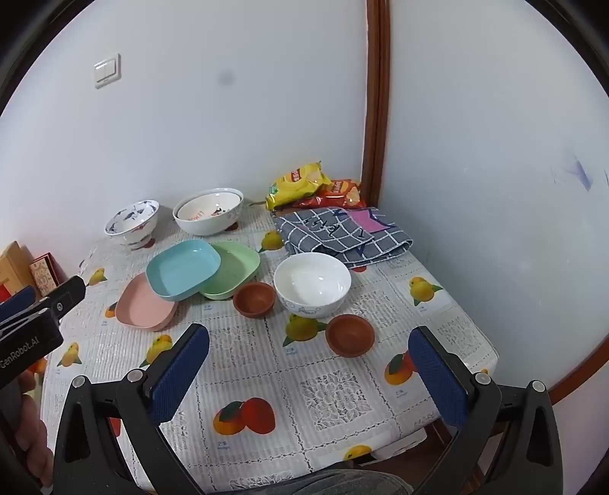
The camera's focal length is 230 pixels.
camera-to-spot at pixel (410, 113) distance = 0.527 metres
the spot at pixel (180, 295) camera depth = 0.333 metres
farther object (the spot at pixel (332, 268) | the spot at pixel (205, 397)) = the spot at pixel (332, 268)
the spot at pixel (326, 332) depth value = 0.324 metres
